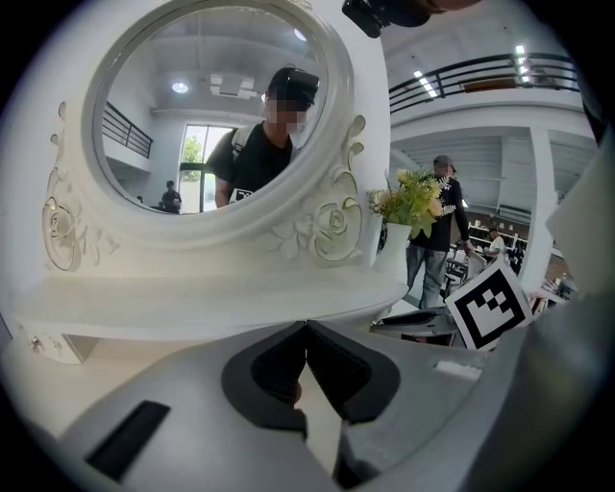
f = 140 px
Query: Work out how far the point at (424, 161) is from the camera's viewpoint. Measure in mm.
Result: about 2346 millimetres
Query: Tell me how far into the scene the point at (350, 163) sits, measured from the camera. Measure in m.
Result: about 0.252 metres
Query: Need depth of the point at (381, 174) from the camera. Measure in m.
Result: about 0.346 metres
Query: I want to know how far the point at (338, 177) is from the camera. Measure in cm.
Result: about 24.3 centimetres
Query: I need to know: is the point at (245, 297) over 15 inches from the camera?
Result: no
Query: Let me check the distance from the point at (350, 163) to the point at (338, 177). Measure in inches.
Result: about 1.8 inches
